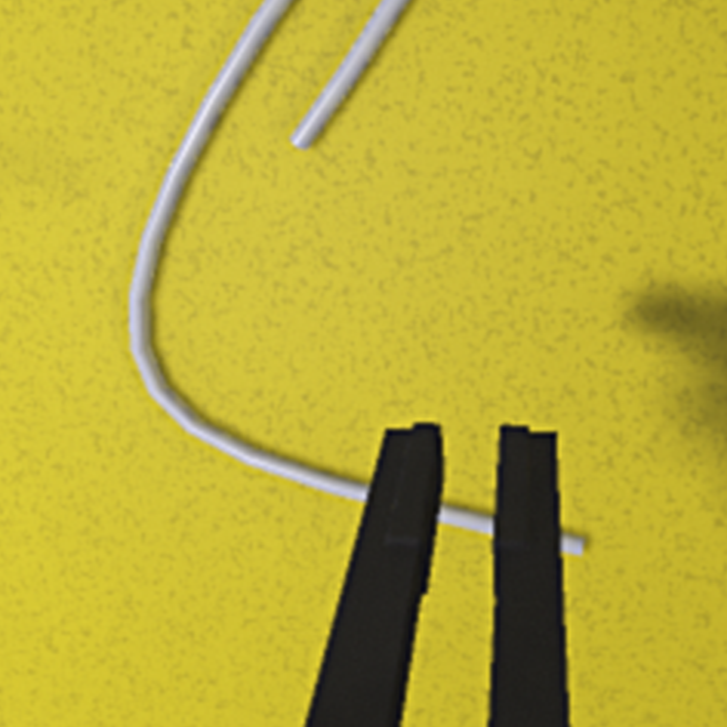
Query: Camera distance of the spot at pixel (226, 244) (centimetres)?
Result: approximately 21.6 cm
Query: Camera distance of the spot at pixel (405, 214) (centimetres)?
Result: approximately 19.1 cm
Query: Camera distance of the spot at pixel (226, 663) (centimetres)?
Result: approximately 28.0 cm
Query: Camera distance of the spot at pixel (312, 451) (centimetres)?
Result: approximately 23.2 cm
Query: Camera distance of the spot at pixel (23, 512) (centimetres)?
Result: approximately 28.7 cm
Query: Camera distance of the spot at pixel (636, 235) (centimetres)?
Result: approximately 16.9 cm
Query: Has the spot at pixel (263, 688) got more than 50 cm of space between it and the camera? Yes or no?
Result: no
